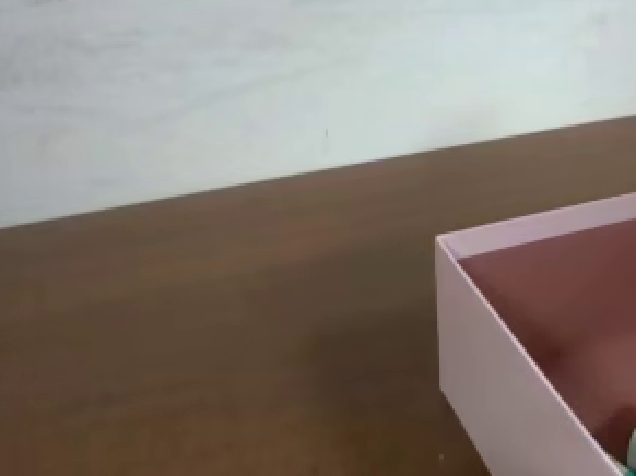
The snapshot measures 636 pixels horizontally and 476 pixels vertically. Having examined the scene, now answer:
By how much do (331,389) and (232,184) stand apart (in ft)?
0.976

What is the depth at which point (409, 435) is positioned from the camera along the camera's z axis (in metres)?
0.347

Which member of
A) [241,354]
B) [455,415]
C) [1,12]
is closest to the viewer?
[455,415]

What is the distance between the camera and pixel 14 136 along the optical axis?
59.2cm

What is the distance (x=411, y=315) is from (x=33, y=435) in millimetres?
218

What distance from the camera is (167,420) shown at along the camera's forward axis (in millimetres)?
385

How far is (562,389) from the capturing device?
35.4cm

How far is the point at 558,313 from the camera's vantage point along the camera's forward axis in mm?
359

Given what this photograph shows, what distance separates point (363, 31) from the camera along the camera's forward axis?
60.3cm

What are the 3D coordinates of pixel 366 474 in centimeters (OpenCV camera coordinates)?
(2.3, 11.2, 32.8)

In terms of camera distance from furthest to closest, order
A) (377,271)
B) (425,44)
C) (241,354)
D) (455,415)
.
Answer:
(425,44)
(377,271)
(241,354)
(455,415)

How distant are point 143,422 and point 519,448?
0.207 metres

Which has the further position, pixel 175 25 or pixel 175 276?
pixel 175 25

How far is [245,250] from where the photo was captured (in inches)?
21.18

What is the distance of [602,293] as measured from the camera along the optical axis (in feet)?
1.176

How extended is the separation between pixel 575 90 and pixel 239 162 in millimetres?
324

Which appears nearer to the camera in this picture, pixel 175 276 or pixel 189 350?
pixel 189 350

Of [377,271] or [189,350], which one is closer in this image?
[189,350]

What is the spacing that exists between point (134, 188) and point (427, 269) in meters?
0.277

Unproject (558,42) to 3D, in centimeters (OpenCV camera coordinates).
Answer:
(22.2, -18.0, 63.8)

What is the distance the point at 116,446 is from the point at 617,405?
255 mm

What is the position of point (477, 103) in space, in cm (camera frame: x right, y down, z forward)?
(14.9, -12.4, 65.0)

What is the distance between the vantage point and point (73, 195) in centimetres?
62.1
